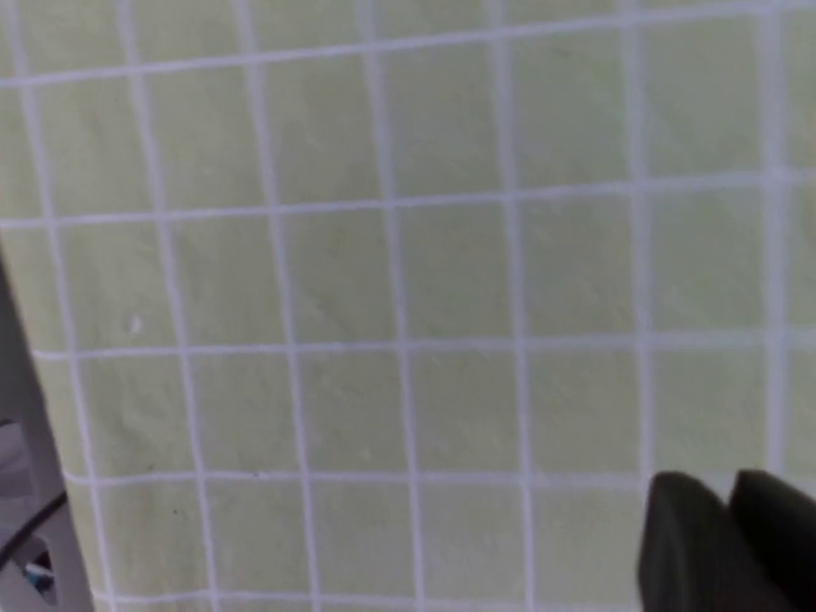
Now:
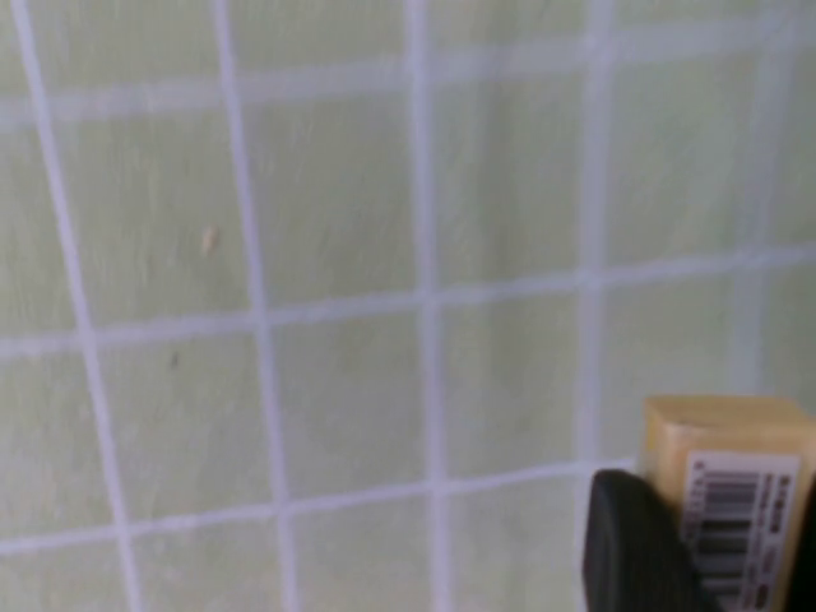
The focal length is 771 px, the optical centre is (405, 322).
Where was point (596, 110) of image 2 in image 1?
out of view
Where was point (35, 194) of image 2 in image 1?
out of view
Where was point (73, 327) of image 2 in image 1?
[485, 53]
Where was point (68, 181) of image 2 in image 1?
out of view
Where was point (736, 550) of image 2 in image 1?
out of view
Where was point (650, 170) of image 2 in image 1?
out of view
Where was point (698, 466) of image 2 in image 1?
out of view
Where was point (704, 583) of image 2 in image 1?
on the gripper
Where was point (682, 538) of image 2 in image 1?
on the gripper
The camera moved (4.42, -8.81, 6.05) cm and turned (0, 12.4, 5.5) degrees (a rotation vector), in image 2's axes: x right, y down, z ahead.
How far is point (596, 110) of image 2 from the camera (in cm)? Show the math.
In image 1: out of view, so can't triangulate
Depth ≈ 19.0 cm
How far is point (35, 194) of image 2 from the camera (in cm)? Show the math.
In image 1: out of view, so can't triangulate
Depth ≈ 18.1 cm
